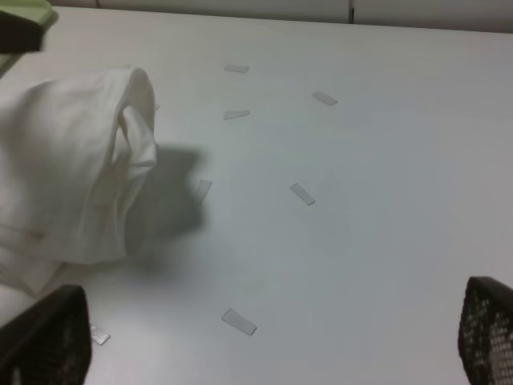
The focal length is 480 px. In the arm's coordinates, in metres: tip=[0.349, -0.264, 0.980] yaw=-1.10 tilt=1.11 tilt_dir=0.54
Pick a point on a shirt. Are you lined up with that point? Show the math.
Shirt: pixel (73, 177)
Spot straight below the gripper: below the picture
Gap right in the picture ≈ -0.160 m
Gap up in the picture ≈ 0.195 m
Picture right, in the arm's axes = (cos(yaw), sin(yaw)) = (cos(-1.10), sin(-1.10)) = (0.454, -0.891)
Picture up, in the arm's axes = (-sin(yaw), cos(yaw)) = (0.891, 0.454)
Move = gap right × picture right + gap up × picture up = -0.160 × (0.454, -0.891) + 0.195 × (0.891, 0.454) = (0.101, 0.231) m
Goal = tip + move = (0.349, -0.264) + (0.101, 0.231) = (0.450, -0.033) m
Distance to move = √(0.101² + 0.231²) = 0.252 m
Lined up (within 0.02 m)? 0.252 ≥ 0.02, so no
